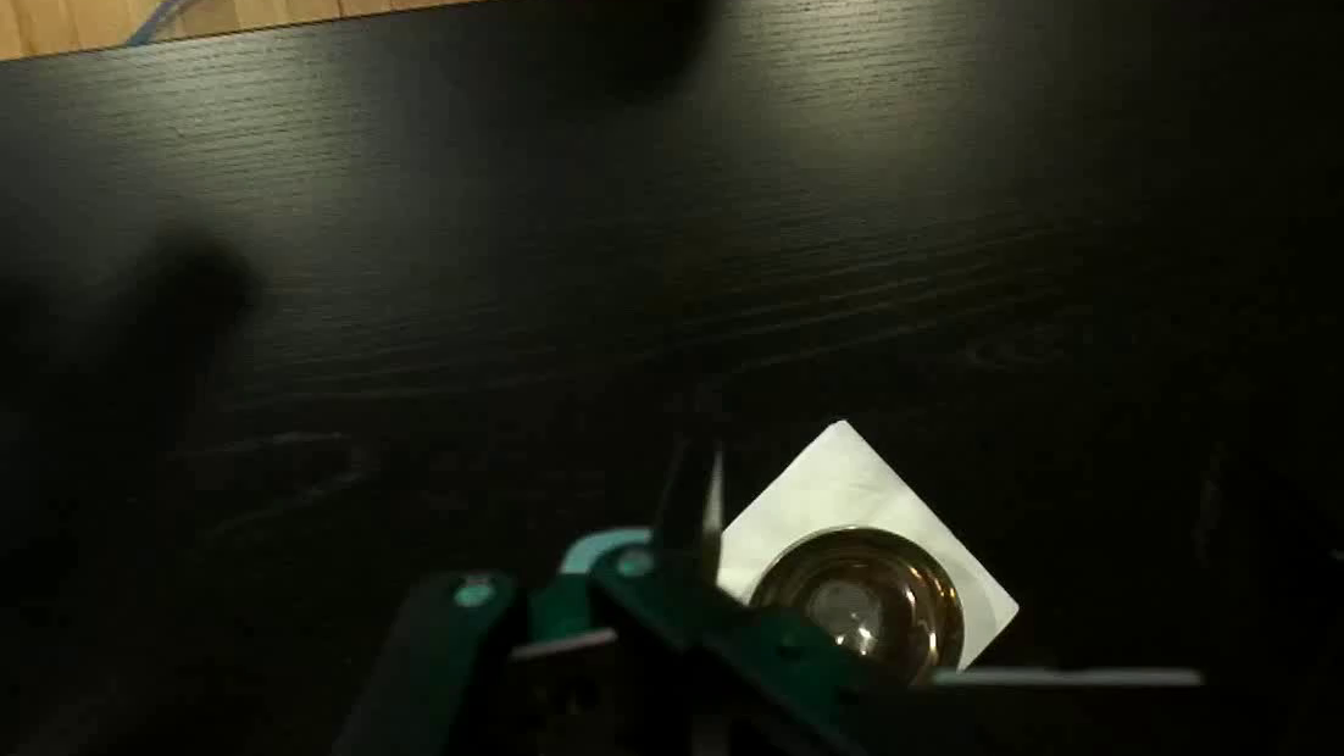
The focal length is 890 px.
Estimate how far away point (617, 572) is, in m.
0.11
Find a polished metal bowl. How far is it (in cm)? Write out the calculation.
Location: (854, 576)
Opposite edges: (786, 550), (963, 639)
Size in the image = sqrt((963 - 786)**2 + (639 - 550)**2) = 198 px
True size ~ 11.3 cm
Distance = focal length * true size / size in the image = 890 * 11.3 / 198 = 50.8 cm
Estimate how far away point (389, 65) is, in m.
0.50
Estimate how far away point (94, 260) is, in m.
0.48
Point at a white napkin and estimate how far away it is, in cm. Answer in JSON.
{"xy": [837, 488], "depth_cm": 53.2}
